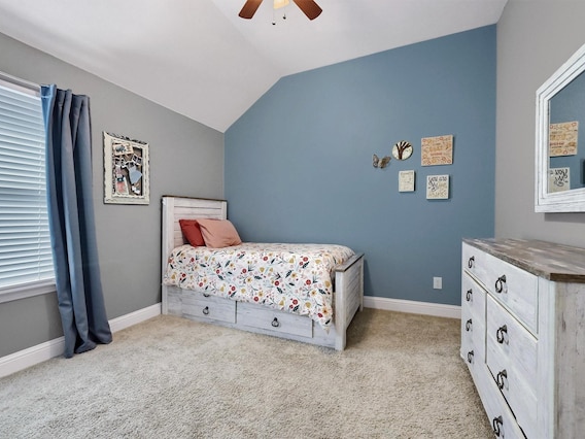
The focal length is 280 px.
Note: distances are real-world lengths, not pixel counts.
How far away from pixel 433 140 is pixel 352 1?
145cm

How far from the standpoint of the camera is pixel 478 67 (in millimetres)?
2695

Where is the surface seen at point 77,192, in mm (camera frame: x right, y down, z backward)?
(-1633, -209, -2114)

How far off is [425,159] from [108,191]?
2997mm

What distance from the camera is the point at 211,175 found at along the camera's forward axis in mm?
3603

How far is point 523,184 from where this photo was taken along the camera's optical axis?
2.03m

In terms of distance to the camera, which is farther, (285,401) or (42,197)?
(42,197)

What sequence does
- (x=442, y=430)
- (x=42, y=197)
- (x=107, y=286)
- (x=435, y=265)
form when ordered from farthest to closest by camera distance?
(x=435, y=265)
(x=107, y=286)
(x=42, y=197)
(x=442, y=430)

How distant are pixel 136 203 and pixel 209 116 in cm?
144

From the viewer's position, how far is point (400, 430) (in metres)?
1.35

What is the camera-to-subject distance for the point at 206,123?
137 inches

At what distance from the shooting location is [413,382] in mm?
1719

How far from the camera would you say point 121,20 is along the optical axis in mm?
2034

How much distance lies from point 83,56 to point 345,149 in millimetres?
2484

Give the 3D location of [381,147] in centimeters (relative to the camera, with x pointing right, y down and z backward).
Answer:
(96, -77, -303)

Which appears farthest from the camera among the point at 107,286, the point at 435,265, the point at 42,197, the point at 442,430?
the point at 435,265

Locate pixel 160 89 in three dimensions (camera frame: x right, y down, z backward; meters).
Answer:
(-1.30, -1.28, -2.74)

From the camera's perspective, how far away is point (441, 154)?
280cm

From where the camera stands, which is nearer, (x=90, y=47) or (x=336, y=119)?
(x=90, y=47)

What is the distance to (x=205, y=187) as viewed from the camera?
3.50 m

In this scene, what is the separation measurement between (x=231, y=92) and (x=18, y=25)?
1.86m

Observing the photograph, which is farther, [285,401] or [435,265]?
[435,265]

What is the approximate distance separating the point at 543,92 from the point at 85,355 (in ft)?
11.5
